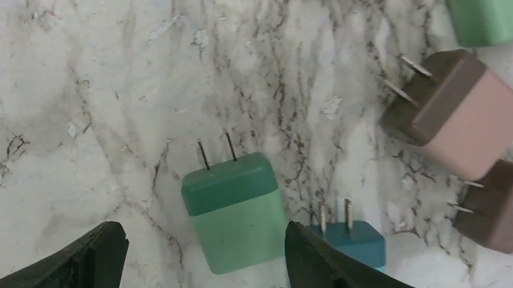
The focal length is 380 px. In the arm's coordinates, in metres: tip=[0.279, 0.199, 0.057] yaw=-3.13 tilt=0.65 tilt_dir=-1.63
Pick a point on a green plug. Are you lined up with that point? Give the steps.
Green plug: at (231, 189)
Spot straight below the gripper: (202, 215)
Gap right in the image ≈ 0.012 m
Gap up in the image ≈ 0.012 m
Image right, in the arm's axes = (cos(yaw), sin(yaw)) = (cos(-3.13), sin(-3.13)) = (-1.000, -0.012)
Image up, in the arm's axes = (-sin(yaw), cos(yaw)) = (0.012, -1.000)
Move = gap right × image right + gap up × image up = 0.012 × (-1.000, -0.012) + 0.012 × (0.012, -1.000) = (-0.012, -0.012) m
New position = tip + move = (0.279, 0.199) + (-0.012, -0.012) = (0.267, 0.187) m
Length of the move = √((-0.012)² + (-0.012)²) = 0.017 m
Lined up (within 0.02 m)? 0.017 < 0.02, so yes
